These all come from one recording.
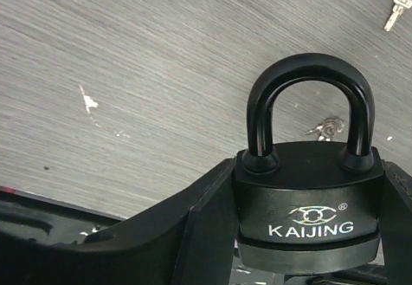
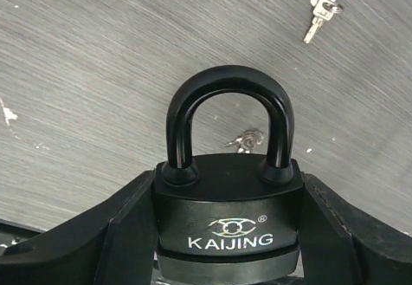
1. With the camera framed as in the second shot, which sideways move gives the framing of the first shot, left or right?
Left.
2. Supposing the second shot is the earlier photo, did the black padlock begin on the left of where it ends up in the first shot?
Yes.
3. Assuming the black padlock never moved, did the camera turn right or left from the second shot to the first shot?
Left.
